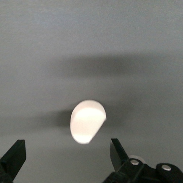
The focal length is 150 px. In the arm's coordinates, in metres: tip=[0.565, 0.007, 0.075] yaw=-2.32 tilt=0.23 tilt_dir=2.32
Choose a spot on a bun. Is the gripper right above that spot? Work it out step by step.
Bun: pixel (87, 121)
Where the gripper would land: (71, 123)
Gap right in the picture ≈ 0.023 m
Gap up in the picture ≈ 0.004 m
Picture right, in the arm's axes = (cos(yaw), sin(yaw)) = (cos(-2.32), sin(-2.32)) = (-0.681, -0.732)
Picture up, in the arm's axes = (-sin(yaw), cos(yaw)) = (0.732, -0.681)
Move = gap right × picture right + gap up × picture up = 0.023 × (-0.681, -0.732) + 0.004 × (0.732, -0.681) = (-0.013, -0.020) m
Goal = tip + move = (0.565, 0.007) + (-0.013, -0.020) = (0.552, -0.013) m
Distance to move = √((-0.013)² + (-0.020)²) = 0.024 m
Lined up (within 0.02 m)? 0.024 ≥ 0.02, so no
